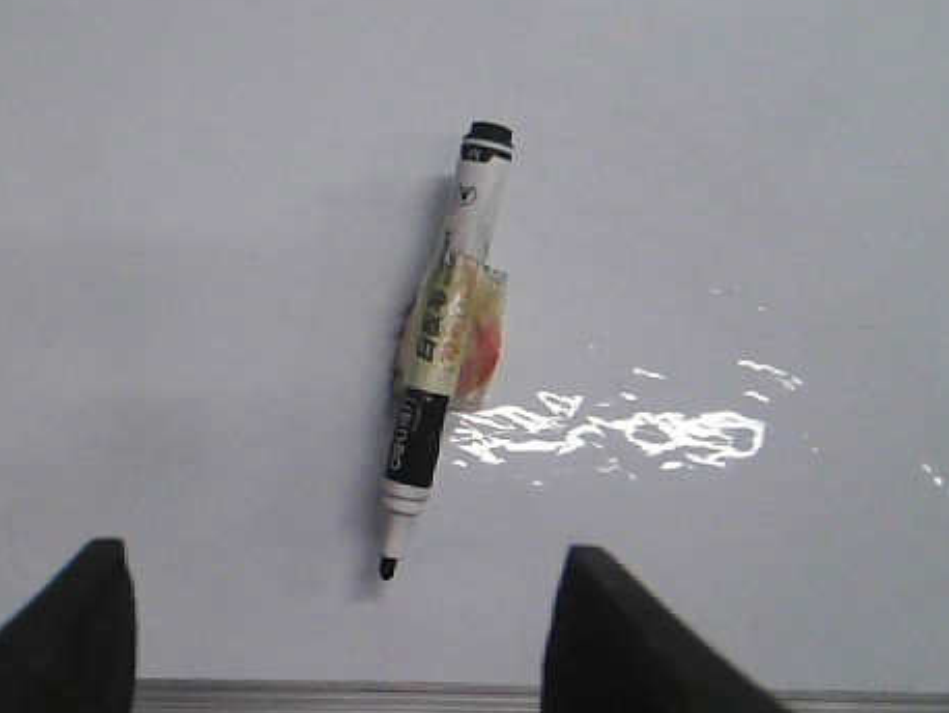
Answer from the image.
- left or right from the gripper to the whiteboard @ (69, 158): Left.
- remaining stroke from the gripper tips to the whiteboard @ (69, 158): 22.3 centimetres.
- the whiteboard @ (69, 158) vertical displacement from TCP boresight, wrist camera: Up: 0.8 centimetres.
